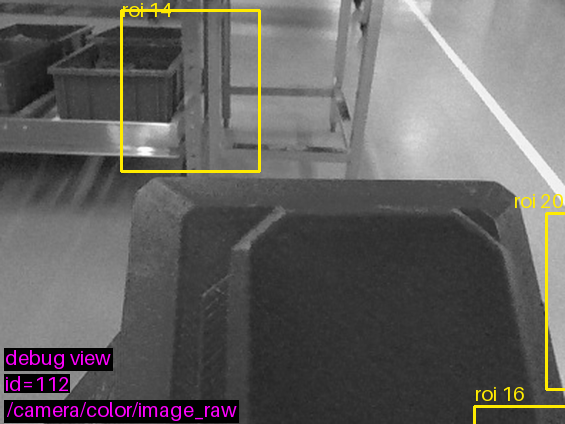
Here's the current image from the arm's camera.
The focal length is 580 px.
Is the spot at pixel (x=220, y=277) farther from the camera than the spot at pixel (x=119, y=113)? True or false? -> False.
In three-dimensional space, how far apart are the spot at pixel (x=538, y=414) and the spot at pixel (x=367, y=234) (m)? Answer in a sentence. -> Measured in 3D, the distance from the spot at pixel (x=538, y=414) to the spot at pixel (x=367, y=234) is 0.026 m.
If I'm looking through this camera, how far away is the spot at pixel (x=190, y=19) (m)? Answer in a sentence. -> In this image, the depth of the spot at pixel (x=190, y=19) is roughly 1.586 m.
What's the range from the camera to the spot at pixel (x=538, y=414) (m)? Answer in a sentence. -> The distance between the lens and the spot at pixel (x=538, y=414) is 0.062 m.
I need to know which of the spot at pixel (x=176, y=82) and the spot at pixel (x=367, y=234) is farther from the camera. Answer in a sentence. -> As for the spot at pixel (x=176, y=82) and the spot at pixel (x=367, y=234), the farther away is the spot at pixel (x=176, y=82).
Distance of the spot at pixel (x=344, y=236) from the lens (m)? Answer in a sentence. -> The picture puts the spot at pixel (x=344, y=236) at a depth of 0.064 m.
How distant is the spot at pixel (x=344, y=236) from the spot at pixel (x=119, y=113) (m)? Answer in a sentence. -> In the real scene, the spot at pixel (x=119, y=113) and the spot at pixel (x=344, y=236) are separated by 1.680 m, point to point.
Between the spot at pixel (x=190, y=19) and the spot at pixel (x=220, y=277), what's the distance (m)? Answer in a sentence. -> distance from the spot at pixel (x=190, y=19) to the spot at pixel (x=220, y=277) is roughly 1.638 m
